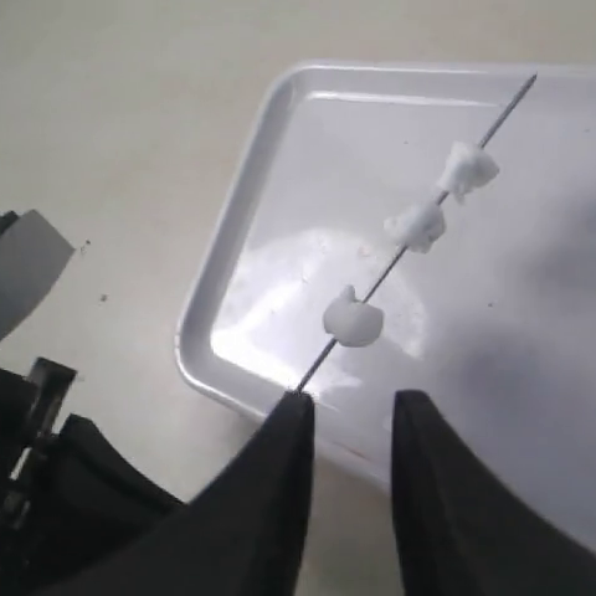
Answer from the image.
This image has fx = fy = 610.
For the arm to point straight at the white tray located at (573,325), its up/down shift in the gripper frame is 3.1 cm down.
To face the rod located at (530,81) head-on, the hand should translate 8.0 cm to the right and 5.6 cm up.
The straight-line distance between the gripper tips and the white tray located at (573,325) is 14.6 cm.
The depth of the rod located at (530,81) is 27.5 cm.
